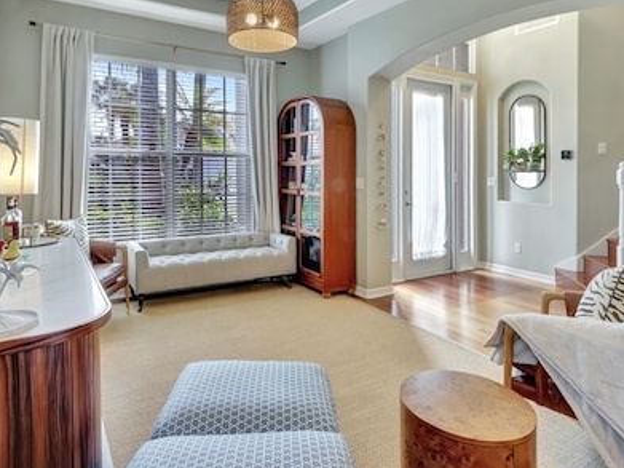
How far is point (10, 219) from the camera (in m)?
2.795
